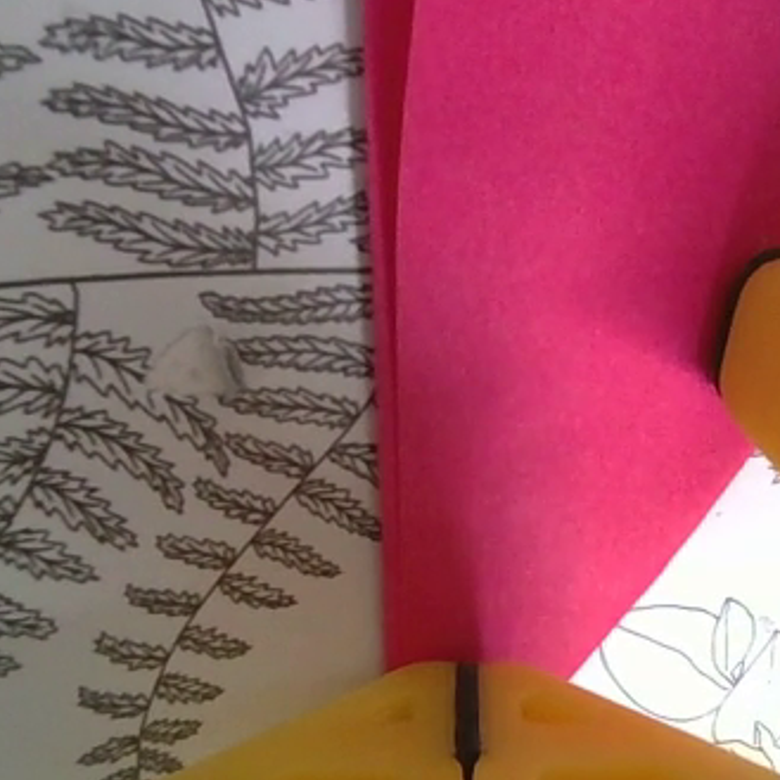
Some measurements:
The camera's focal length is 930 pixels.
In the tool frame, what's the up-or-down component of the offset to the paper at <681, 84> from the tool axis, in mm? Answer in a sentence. It's 59 mm up.
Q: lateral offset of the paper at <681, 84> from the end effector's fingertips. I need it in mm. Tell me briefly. For the paper at <681, 84>: 18 mm to the right.
